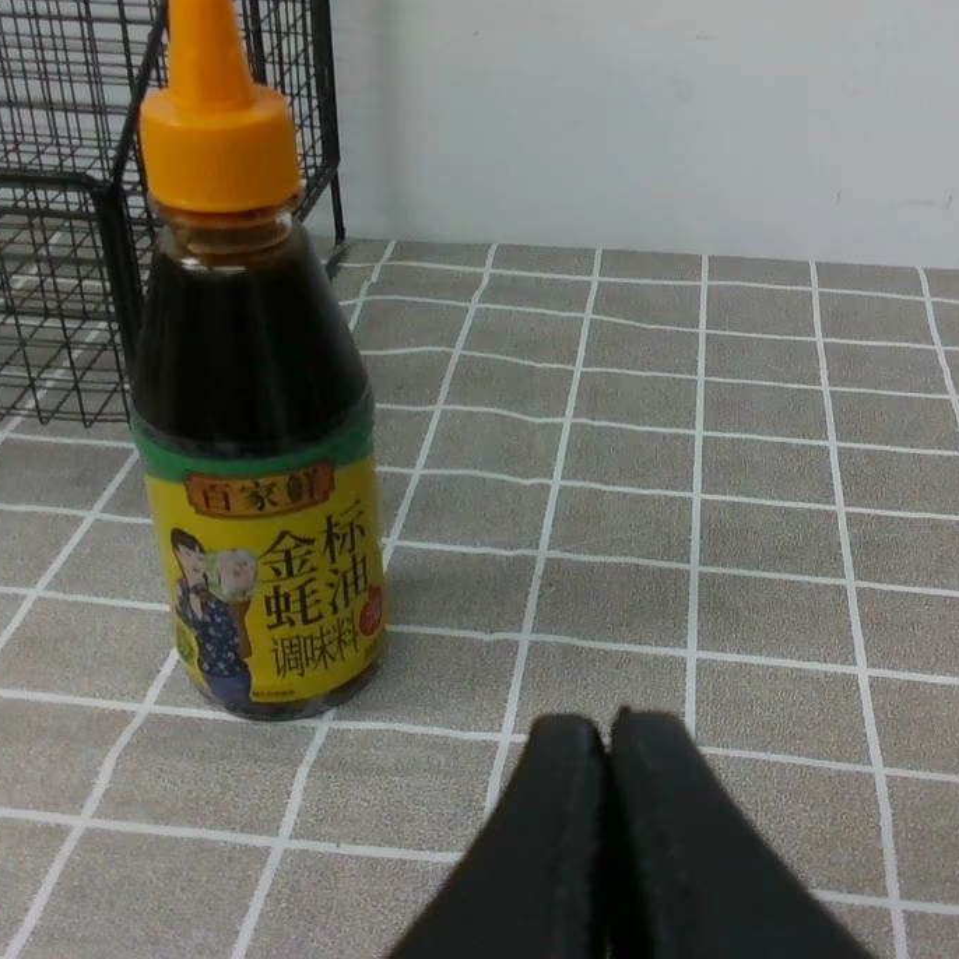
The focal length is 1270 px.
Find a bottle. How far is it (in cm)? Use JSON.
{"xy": [250, 390], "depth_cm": 28.0}
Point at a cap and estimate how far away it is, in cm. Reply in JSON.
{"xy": [220, 132], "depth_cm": 25.6}
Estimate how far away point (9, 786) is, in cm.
31.6
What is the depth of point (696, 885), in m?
0.084
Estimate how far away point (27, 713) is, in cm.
33.6
